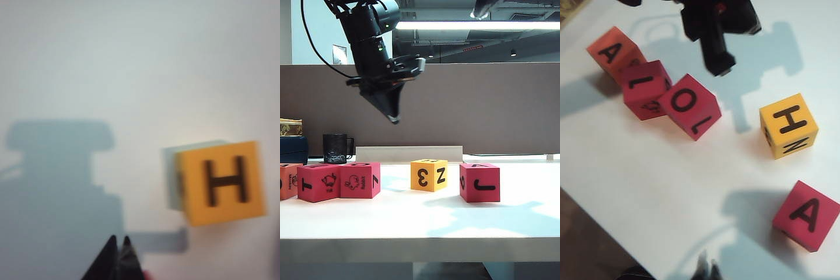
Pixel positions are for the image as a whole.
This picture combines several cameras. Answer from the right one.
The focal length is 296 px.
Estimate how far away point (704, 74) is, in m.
0.419
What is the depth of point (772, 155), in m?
0.368
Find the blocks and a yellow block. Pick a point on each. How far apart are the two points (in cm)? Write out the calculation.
Blocks: pixel (681, 100), depth: about 35.0 cm
Yellow block: pixel (789, 125), depth: about 32.5 cm
Gap across the image: about 12.7 cm
Depth gap = 35.0 - 32.5 = 2.5 cm
Total distance = sqrt(gap across the image^2 + depth gap^2) = sqrt(12.7^2 + 2.5^2) = 12.9 cm
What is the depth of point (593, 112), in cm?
41.9
